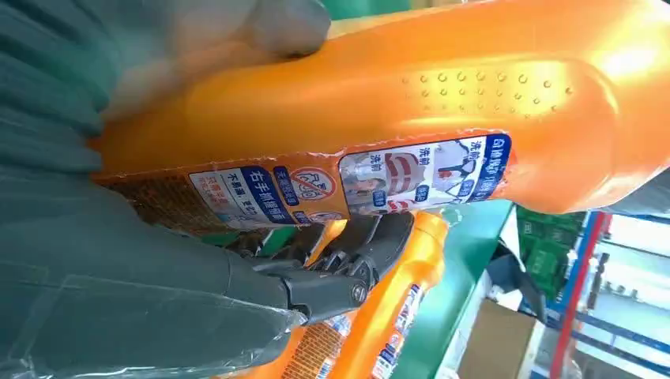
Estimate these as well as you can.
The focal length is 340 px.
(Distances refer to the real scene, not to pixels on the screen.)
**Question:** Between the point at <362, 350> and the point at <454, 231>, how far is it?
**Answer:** ~33.0 centimetres

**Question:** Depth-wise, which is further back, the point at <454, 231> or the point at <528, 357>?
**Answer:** the point at <528, 357>

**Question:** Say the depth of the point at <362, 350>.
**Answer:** ~32.8 centimetres

